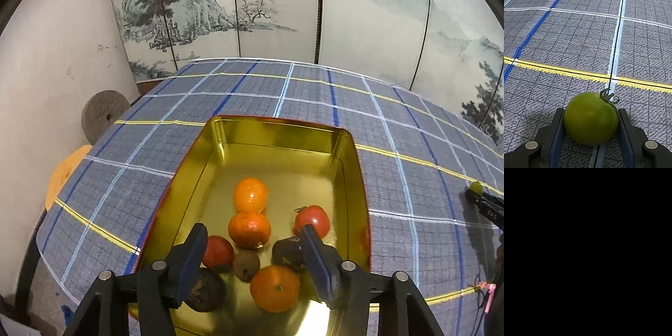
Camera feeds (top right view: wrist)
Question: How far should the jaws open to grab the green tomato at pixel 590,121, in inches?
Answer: 1.4 inches

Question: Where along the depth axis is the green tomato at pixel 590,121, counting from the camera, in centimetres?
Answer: 9.6 centimetres

